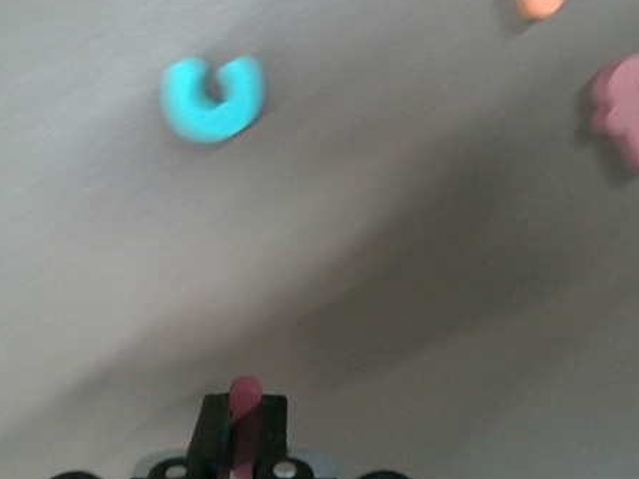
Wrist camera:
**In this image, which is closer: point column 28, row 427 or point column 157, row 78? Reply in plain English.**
Out of point column 28, row 427 and point column 157, row 78, closest to the camera is point column 157, row 78.

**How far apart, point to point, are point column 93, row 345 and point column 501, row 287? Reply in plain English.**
A string stretched from point column 93, row 345 to point column 501, row 287 would measure 129mm.

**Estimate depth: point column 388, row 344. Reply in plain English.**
The estimated depth of point column 388, row 344 from the camera is 179mm.

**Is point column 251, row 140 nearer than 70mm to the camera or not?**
Nope

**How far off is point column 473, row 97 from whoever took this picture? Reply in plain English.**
The camera sees point column 473, row 97 at a depth of 161mm.

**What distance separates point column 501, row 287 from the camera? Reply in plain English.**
In camera coordinates, point column 501, row 287 has a depth of 177mm.

